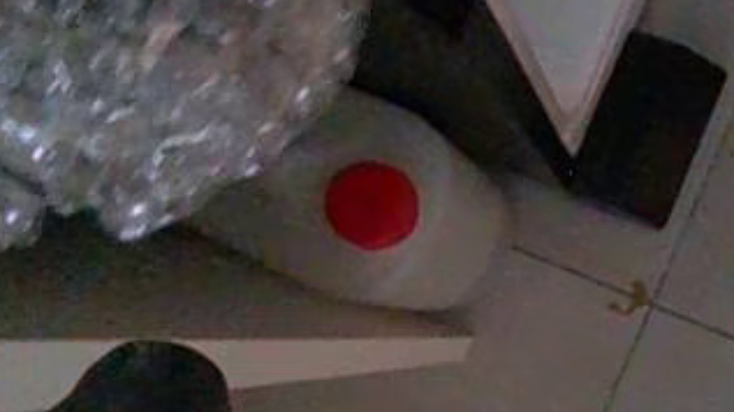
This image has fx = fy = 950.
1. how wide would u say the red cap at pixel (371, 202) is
Best guess: 0.051 m.
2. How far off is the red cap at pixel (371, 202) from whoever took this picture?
The depth is 0.489 m.
